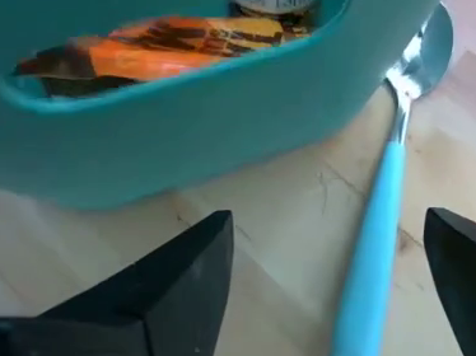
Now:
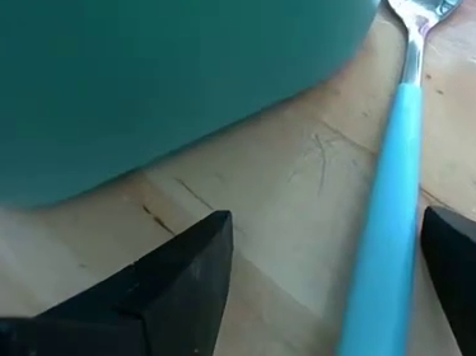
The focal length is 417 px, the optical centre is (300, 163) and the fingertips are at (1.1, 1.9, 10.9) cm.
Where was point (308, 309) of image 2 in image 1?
[308, 311]
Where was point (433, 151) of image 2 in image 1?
[409, 195]
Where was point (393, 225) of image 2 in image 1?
[380, 243]
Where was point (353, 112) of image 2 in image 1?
[351, 159]
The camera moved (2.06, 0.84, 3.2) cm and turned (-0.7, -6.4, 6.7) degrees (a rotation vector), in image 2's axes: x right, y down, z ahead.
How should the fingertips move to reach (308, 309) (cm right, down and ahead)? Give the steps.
Same point in image 1: (308, 311)
Lens distortion: small
Without the rotation = (308, 311) rotated by (0.7, 6.4, -6.7) degrees = (372, 302)
Parallax in x = 372 - 308 = 64 px
Pixels from centre = 372 - 300 = 72 px
Depth = (focal length * move right - pixels from centre * move ahead) / parallax = (417 * 2.06 - 72 * 3.2) / 64 = (859.02 - 230.4) / 64 = 628.62 / 64 = 9.8 cm
Right of the camera = (x - centre x) * depth / focal length = (308 - 300) * 9.8 / 417 = 0.2 cm
Down from the camera = (y - centre y) * depth / focal length = (309 - 163) * 9.8 / 417 = 3.4 cm
From the fingertips = (right, down, depth) - fingertips = (0.2, 3.4, 9.8) - (1.1, 1.9, 10.9) = (-0.9, 1.5, -1.1) cm
Is that point where the fingertips would close? maybe
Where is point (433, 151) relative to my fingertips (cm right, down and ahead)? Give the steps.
Same point in image 1: (409, 195)
Lens distortion: small
Without the rotation = (409, 195) rotated by (0.7, 6.4, -6.7) degrees = (463, 175)
Parallax in x = 463 - 433 = 30 px
Pixels from centre = 463 - 300 = 163 px
Depth = (focal length * move right - pixels from centre * move ahead) / parallax = (417 * 2.06 - 163 * 3.2) / 30 = (859.02 - 521.6) / 30 = 337.42 / 30 = 11.2 cm
Right of the camera = (x - centre x) * depth / focal length = (433 - 300) * 11.2 / 417 = 3.6 cm
Down from the camera = (y - centre y) * depth / focal length = (151 - 163) * 11.2 / 417 = -0.3 cm
From the fingertips = (right, down, depth) - fingertips = (3.6, -0.3, 11.2) - (1.1, 1.9, 10.9) = (2.5, -2.2, 0.3) cm
Is that point where the fingertips would close? no
